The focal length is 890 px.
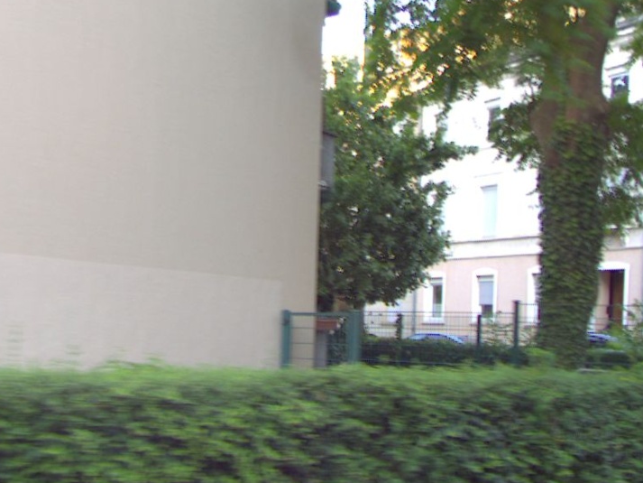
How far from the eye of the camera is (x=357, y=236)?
21460 mm

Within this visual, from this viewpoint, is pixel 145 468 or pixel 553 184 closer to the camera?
pixel 145 468

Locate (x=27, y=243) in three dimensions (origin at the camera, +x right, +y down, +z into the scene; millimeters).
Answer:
(-2941, 0, 8639)

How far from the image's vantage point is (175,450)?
495 centimetres

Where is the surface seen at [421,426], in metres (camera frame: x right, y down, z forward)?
(0.66, 1.20, 6.10)

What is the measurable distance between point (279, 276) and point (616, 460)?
240 inches

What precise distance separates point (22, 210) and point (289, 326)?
202 inches

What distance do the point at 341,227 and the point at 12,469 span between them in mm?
17258

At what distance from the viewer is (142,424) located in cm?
481

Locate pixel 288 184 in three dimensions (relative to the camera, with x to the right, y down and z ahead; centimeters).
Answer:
(-50, -76, 1280)

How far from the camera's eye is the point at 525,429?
22.0 ft

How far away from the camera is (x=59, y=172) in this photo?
9.03 meters

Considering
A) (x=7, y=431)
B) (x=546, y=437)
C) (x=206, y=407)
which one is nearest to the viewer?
(x=7, y=431)

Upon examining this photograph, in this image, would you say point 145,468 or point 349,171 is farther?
point 349,171

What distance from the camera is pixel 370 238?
69.2ft

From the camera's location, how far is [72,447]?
451 centimetres

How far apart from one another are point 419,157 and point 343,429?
50.0 ft

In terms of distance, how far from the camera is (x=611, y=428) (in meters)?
7.24

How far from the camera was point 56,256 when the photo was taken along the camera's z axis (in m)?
8.94

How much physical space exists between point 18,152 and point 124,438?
4673 millimetres

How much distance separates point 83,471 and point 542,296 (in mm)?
8004

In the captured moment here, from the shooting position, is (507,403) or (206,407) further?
(507,403)

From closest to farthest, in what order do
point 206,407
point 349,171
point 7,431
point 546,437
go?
1. point 7,431
2. point 206,407
3. point 546,437
4. point 349,171
